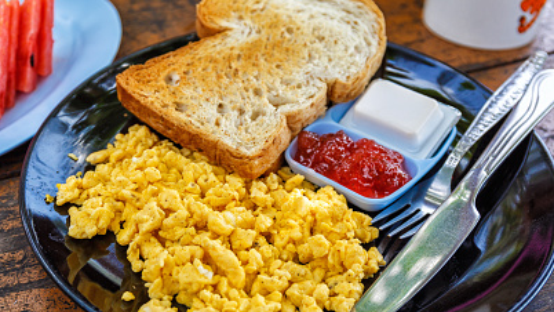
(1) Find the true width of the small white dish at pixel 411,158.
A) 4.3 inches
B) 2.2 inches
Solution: B) 2.2 inches
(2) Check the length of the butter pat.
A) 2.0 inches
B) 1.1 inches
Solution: A) 2.0 inches
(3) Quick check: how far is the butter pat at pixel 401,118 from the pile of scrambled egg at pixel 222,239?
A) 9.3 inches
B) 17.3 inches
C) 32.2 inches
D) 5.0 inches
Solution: D) 5.0 inches
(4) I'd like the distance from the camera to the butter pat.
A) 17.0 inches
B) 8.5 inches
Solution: A) 17.0 inches
